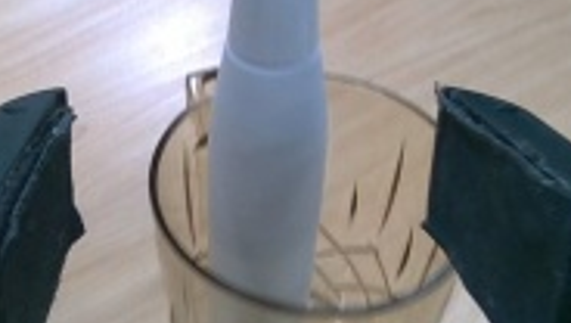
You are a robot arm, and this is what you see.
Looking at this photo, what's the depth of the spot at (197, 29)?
374mm from the camera.
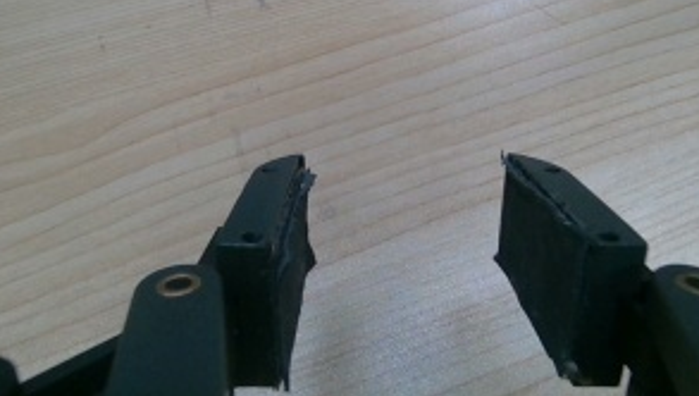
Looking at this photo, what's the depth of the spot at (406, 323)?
136mm from the camera.
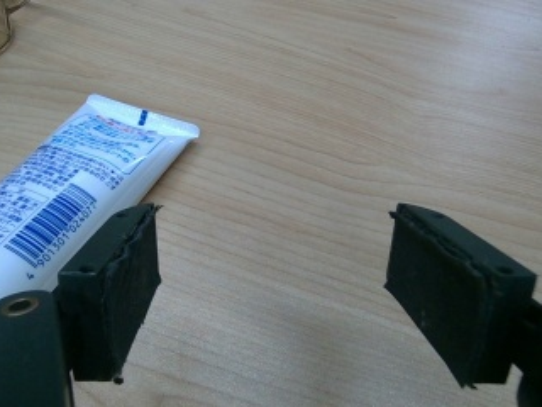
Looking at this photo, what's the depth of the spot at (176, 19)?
245mm from the camera.
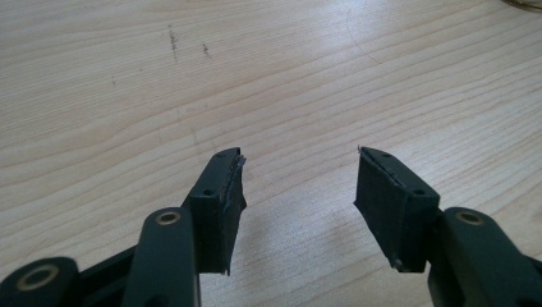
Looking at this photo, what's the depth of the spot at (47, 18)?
221mm from the camera.
